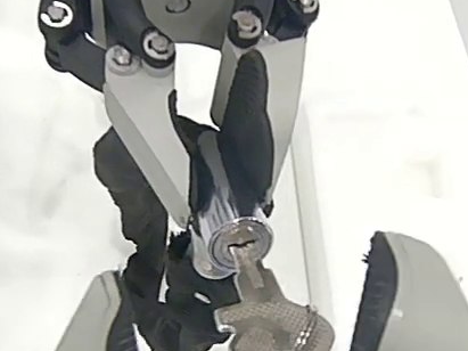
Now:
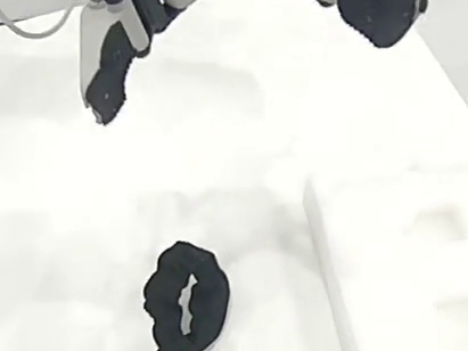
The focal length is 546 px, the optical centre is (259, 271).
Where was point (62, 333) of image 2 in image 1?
[7, 236]
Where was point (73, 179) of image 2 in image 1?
[24, 47]
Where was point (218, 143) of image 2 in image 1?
hidden
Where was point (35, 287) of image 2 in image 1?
out of view
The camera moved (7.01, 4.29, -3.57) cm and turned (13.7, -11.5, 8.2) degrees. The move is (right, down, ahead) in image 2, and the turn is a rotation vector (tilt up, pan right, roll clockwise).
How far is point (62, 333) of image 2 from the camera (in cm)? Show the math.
In image 1: (7, 236)
Lens distortion: small
Corrected for the turn = (7, 236) rotated by (-13.7, 11.5, -8.2) degrees = (134, 393)
Parallax in x = 134 - 62 = 72 px
Pixels from centre = 134 - 259 = -125 px
Depth = (focal length * move right - pixels from centre * move ahead) / parallax = (546 * 7.01 - (-125) * (-3.57)) / 72 = (3827.46 - 446.25) / 72 = 3381.21 / 72 = 47.0 cm
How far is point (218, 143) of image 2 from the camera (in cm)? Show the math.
In image 1: hidden, so can't triangulate
Depth ~ 55.3 cm
